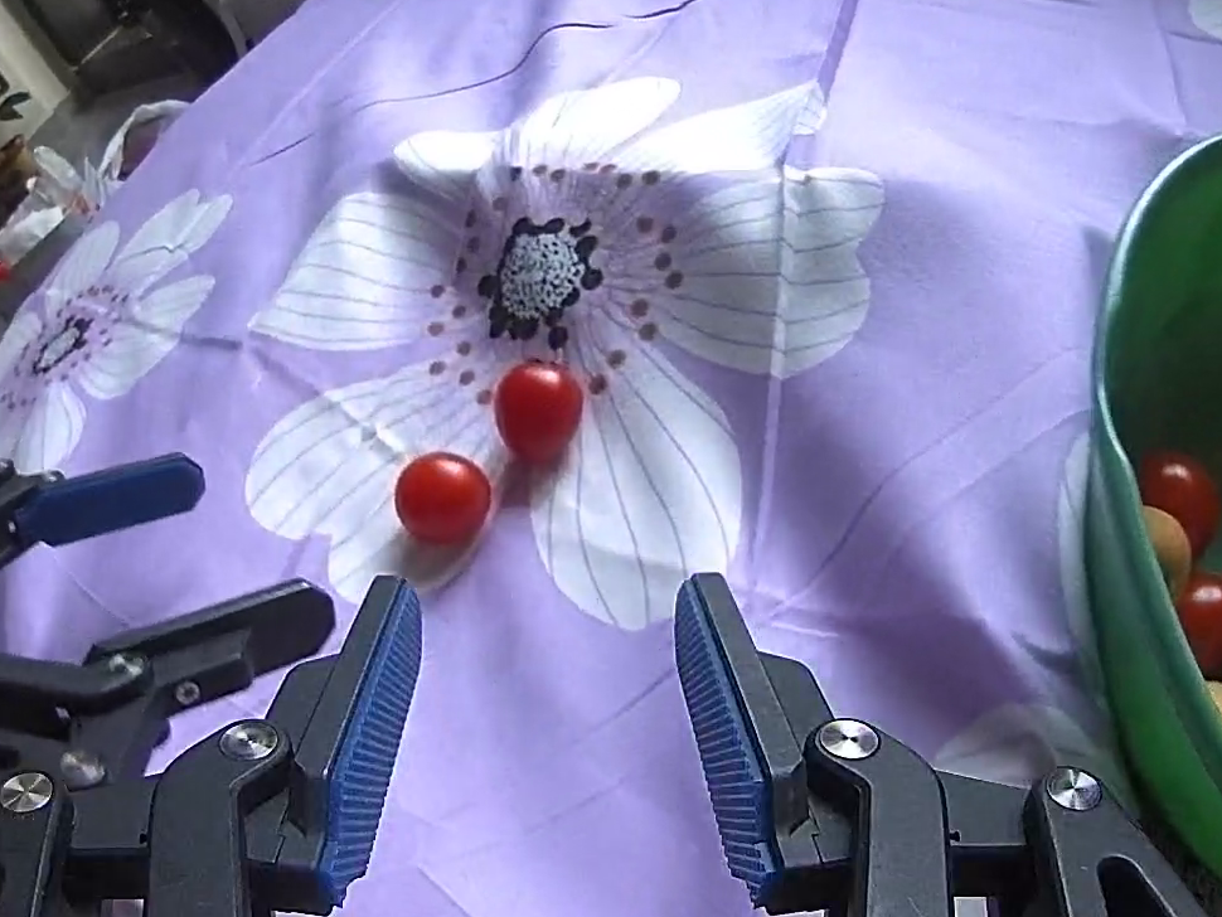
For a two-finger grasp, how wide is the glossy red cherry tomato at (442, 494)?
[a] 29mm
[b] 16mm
[a]
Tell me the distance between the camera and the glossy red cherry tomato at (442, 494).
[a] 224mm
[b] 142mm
[a]
